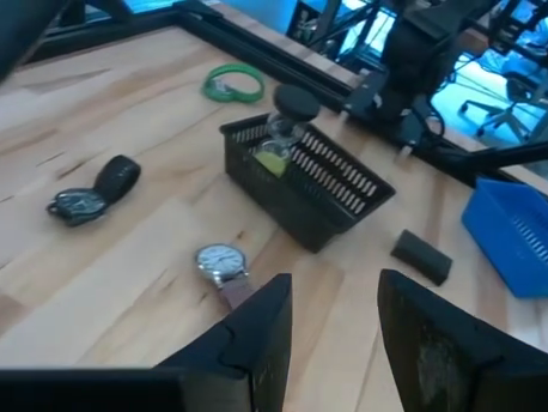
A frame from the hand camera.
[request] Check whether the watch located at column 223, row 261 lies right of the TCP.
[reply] nope
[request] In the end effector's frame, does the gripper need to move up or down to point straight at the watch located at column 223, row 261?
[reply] down
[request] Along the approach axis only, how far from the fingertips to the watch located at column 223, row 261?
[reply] 17.8 centimetres
